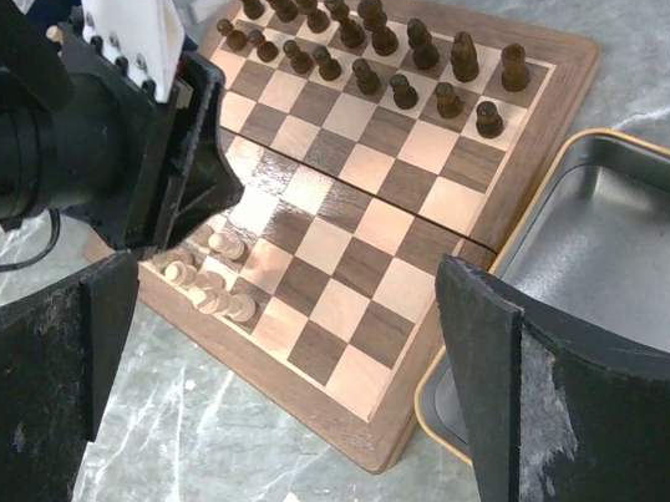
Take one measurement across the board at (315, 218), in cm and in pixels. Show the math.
Real span: about 28.5 cm
Edges: (236, 372), (428, 2)
Apparent span = sqrt((428 - 236)^2 + (372 - 2)^2) = 417 px
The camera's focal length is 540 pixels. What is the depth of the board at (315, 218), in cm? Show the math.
Depth = focal length * real span / apparent span = 540 * 28.5 / 417 = 36.9 cm
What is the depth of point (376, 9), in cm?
34.2
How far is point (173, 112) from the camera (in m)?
0.220
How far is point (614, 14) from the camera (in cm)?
35.1
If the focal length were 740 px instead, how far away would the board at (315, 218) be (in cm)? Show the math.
Depth = focal length * real span / apparent span = 740 * 28.5 / 417 = 50.6 cm
